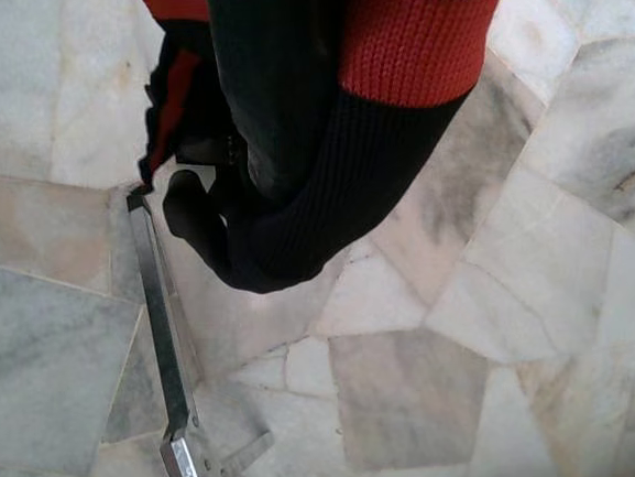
Q1. What's farther from the viewpoint: the point at <95, 4> or the point at <292, 433>? Format: JSON
A1. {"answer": "point at <292, 433>"}

Q2. what depth is the point at <225, 316> at
[centimeters] Format: JSON
A2. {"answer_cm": 64.2}

Q3. What is the distance between the camera and the point at <417, 278> in centimeters? Format: JSON
A3. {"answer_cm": 69.6}

Q4. Depth of the point at <124, 82> from the viewer in centimeters? Format: JSON
A4. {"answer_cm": 56.4}

Q5. How far apart, point to point, are the point at <124, 82> and the point at <56, 179> in centimeters? Format: JSON
A5. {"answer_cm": 15.4}

Q6. What's the distance from my viewpoint to the point at <56, 179> in centimeters? Format: JSON
A6. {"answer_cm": 56.7}

Q7. Please estimate how far the point at <550, 364> lies from the point at <95, 4>. [centimeters] Format: JSON
A7. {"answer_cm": 88.4}

Q8. Depth of the point at <550, 364> from the viewer in centimeters? Format: JSON
A8. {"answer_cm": 77.5}

